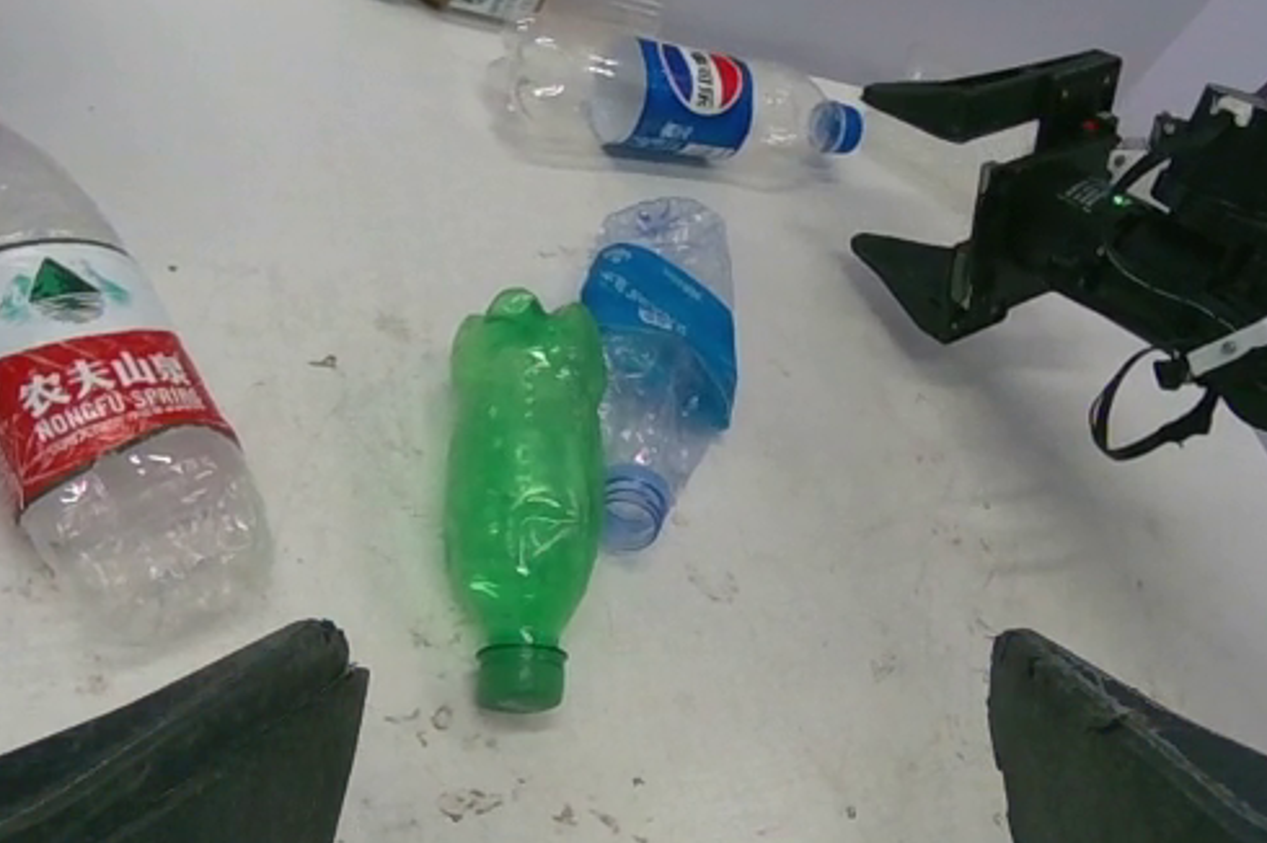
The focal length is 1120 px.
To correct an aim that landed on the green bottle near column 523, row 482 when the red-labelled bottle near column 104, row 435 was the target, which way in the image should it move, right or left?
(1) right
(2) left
(2)
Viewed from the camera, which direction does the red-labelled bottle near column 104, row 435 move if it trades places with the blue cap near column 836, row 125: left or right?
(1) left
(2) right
(2)
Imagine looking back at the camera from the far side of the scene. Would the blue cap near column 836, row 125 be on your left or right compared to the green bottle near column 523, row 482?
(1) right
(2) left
(2)
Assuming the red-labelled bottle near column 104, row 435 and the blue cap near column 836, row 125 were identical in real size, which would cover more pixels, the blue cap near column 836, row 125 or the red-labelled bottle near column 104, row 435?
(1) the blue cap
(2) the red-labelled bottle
(2)
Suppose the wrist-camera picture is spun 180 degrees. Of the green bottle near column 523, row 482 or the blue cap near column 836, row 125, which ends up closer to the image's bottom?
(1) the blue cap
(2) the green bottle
(1)
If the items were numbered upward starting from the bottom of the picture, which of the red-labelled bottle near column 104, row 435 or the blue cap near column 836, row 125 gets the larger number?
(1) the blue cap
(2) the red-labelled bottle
(1)
